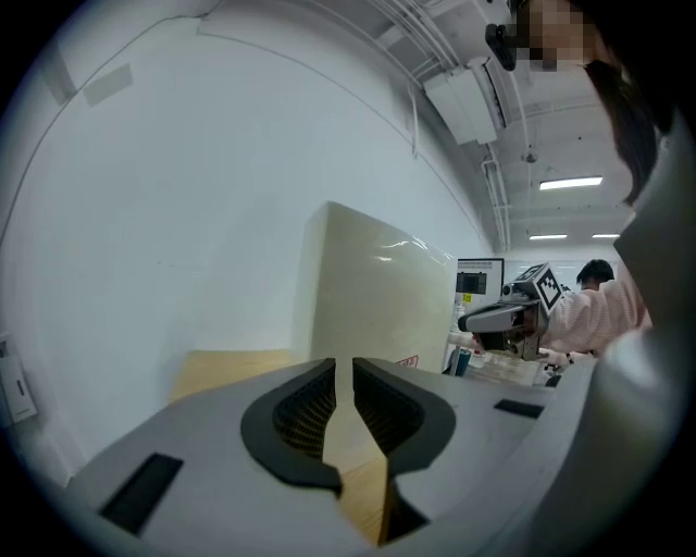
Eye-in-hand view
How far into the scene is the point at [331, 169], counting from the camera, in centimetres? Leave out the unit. 64.4
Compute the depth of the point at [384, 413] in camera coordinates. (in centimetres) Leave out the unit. 6.8
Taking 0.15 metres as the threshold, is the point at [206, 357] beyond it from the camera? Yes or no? Yes.
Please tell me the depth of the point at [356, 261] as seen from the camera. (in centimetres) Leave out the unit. 13.5
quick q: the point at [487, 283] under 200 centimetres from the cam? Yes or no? Yes.
